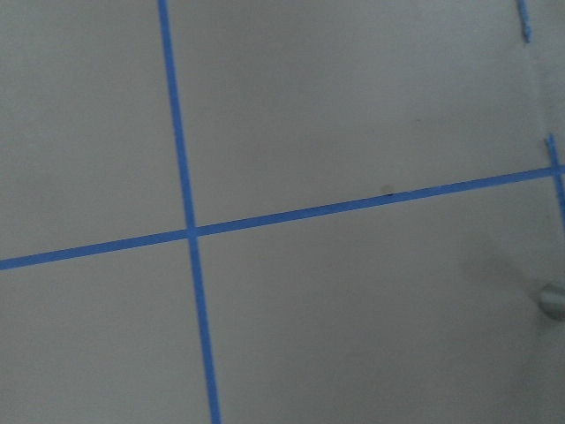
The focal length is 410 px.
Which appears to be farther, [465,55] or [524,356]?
[465,55]

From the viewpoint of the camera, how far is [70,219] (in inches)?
16.72

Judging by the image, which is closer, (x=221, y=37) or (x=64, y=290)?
(x=64, y=290)

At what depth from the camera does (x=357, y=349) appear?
424mm

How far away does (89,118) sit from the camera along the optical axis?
43.5 centimetres

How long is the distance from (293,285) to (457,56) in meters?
0.312

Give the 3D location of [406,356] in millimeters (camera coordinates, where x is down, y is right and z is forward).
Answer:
(147, 128, 425)

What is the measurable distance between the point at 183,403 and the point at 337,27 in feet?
1.411

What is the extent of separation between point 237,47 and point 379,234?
0.255 meters

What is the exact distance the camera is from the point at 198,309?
1.382 feet

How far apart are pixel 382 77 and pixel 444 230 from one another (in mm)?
181

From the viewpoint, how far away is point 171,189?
432mm

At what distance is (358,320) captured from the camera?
42.7 centimetres

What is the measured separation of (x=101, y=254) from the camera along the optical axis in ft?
1.386

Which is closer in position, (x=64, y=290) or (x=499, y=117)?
(x=64, y=290)

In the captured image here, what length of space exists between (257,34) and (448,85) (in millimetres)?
218

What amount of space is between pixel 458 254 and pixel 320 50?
0.267 metres

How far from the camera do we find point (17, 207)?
1.391ft

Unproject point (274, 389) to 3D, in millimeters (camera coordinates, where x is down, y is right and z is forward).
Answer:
(178, -8, 417)

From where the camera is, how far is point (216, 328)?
42.0cm

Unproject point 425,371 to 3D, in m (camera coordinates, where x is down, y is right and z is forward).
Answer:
(0.163, 0.147, 0.424)
